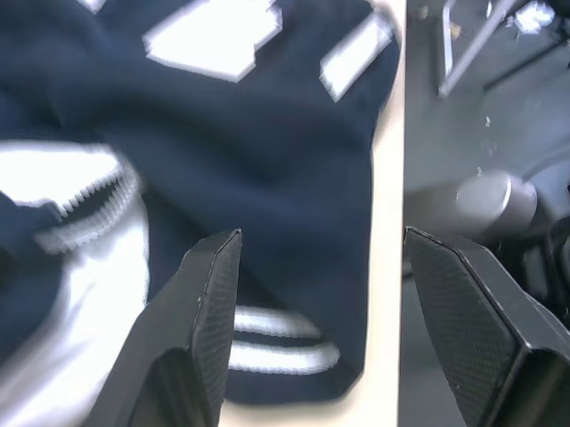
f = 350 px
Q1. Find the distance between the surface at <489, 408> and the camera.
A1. About 2.4 in from the camera.

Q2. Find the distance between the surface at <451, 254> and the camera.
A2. About 3.1 in from the camera.

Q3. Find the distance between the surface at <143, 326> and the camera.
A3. About 2.5 in from the camera.

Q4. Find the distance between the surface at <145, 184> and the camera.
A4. About 7.1 in from the camera.

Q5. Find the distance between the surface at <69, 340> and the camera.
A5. About 6.1 in from the camera.

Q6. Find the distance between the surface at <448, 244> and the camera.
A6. About 3.2 in from the camera.

